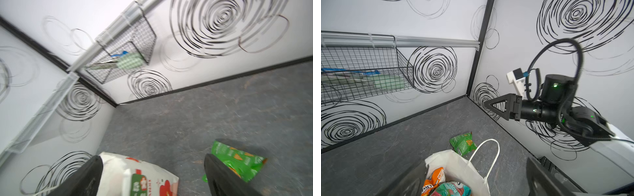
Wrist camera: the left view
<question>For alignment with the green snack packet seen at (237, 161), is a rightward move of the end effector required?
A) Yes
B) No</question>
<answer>A)</answer>
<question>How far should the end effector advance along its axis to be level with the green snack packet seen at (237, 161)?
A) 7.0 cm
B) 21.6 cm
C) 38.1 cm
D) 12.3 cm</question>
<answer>D)</answer>
